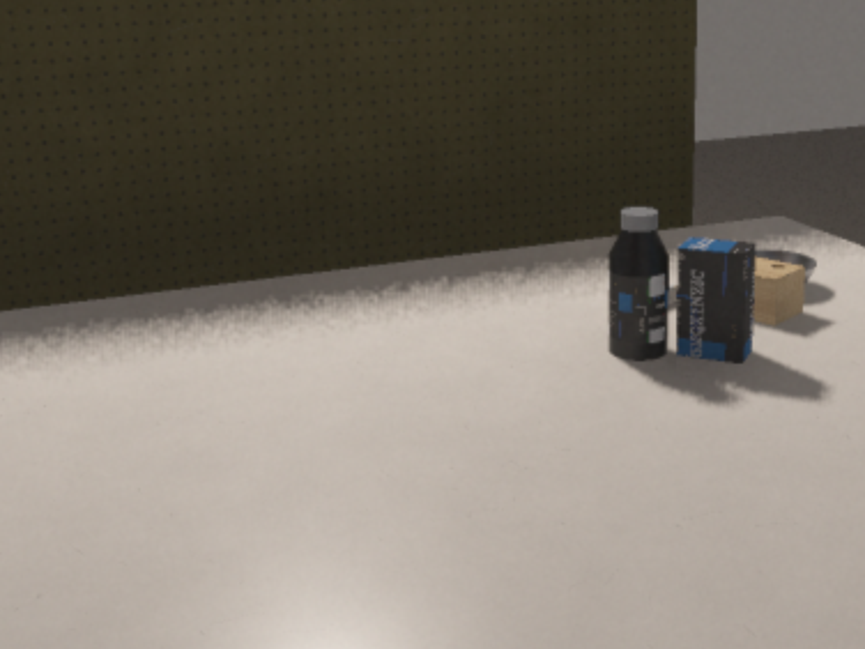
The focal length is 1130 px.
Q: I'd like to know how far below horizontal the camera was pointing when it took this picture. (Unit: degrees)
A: 19 deg
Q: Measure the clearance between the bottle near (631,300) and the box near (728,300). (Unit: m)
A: 0.008 m
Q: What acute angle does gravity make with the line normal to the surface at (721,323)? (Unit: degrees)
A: 90 deg
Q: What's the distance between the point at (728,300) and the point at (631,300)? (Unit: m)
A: 0.077 m
